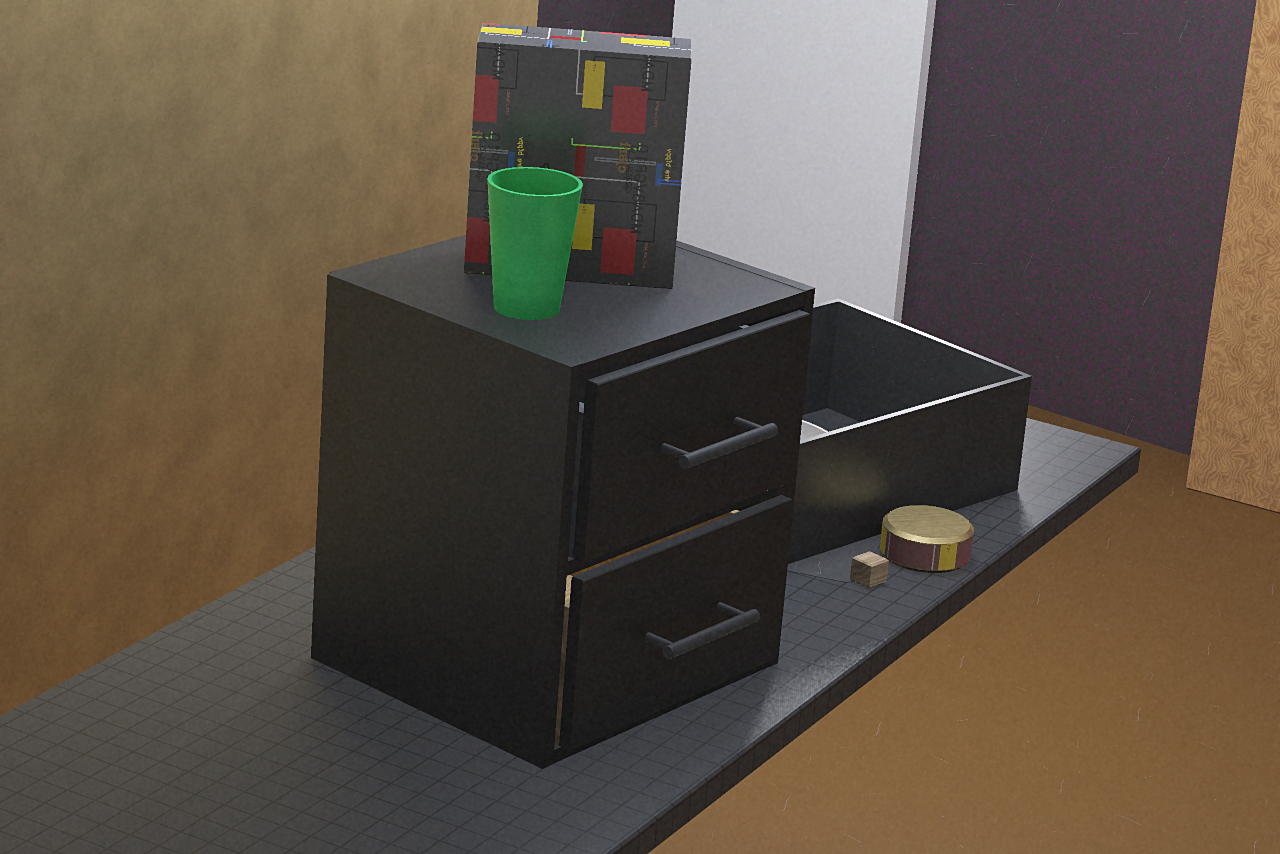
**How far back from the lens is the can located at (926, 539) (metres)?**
3.09 m.

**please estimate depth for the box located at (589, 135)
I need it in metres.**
2.69 m.

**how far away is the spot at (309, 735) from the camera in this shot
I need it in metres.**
2.70 m.

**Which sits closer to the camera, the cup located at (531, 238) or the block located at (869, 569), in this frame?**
The cup.

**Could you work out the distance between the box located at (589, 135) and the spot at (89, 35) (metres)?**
0.55 m.

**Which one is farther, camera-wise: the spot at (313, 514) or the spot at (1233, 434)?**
The spot at (1233, 434).

